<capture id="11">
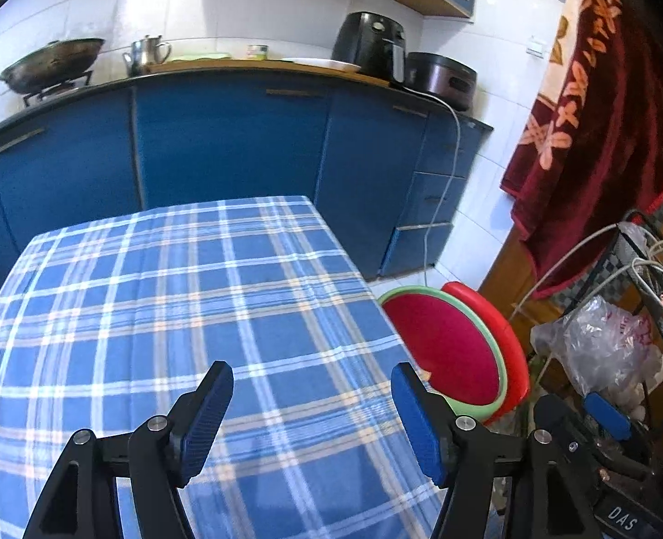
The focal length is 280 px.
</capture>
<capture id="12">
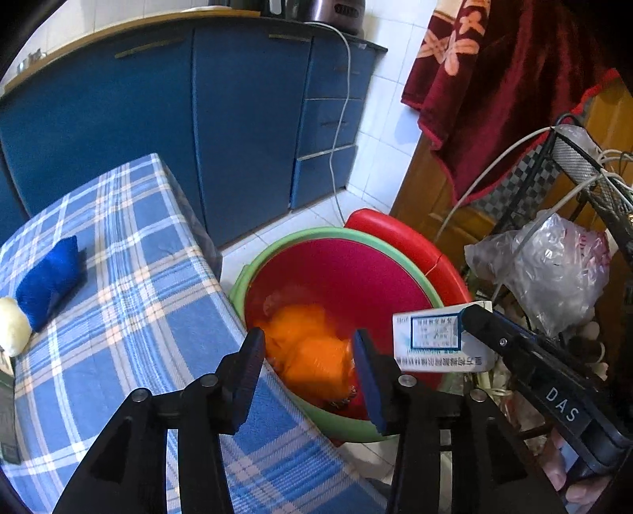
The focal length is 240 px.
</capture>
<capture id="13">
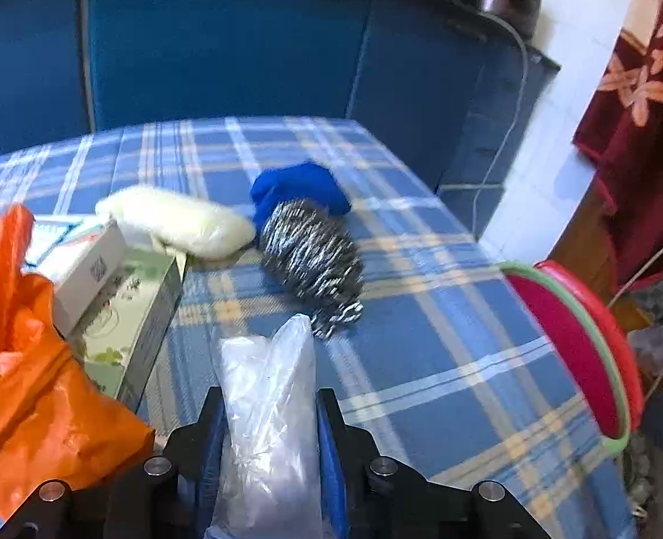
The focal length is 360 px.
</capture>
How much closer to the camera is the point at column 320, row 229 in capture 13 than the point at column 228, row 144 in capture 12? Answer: 41.8 cm.
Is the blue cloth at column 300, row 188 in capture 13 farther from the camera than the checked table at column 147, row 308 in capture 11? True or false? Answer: False.
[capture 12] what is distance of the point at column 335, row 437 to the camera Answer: 14.2 cm.
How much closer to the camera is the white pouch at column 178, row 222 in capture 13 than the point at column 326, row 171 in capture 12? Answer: 84.5 cm.
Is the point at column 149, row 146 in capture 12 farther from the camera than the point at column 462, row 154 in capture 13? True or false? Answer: False.
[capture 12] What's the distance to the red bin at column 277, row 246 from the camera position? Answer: 27.1 cm.
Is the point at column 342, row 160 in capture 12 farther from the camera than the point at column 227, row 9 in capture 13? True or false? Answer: True.
